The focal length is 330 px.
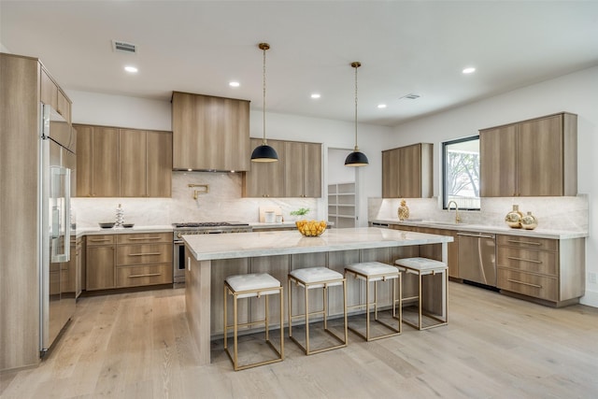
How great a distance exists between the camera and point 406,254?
3947 mm

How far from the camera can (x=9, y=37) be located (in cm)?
333

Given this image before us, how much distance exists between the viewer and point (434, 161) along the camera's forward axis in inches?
249

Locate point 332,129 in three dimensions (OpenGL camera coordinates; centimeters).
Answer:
(67, 141, -673)

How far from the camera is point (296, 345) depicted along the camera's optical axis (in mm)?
2980

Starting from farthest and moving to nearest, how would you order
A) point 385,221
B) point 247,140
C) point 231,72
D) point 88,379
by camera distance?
point 385,221 > point 247,140 > point 231,72 > point 88,379

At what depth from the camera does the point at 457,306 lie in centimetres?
410

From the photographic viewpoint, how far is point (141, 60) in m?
3.87

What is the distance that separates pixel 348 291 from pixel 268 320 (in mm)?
927

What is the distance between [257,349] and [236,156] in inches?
129

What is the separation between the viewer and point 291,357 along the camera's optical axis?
2.75 meters

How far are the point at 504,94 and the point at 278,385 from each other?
5.12m

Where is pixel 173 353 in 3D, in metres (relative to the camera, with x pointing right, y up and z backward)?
(-1.06, -1.30, -2.83)

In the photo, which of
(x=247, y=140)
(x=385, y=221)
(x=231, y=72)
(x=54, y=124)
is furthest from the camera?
(x=385, y=221)

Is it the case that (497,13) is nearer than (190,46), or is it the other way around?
(497,13)

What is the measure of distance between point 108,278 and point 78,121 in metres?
2.38

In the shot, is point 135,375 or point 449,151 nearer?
point 135,375

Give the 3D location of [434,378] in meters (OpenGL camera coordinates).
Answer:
(0.98, -1.29, -2.41)

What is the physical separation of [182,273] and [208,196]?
140cm

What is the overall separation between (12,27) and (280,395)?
399 cm

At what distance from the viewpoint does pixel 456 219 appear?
5746 millimetres

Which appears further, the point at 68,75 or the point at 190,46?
the point at 68,75

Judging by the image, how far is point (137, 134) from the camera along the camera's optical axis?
5.03m
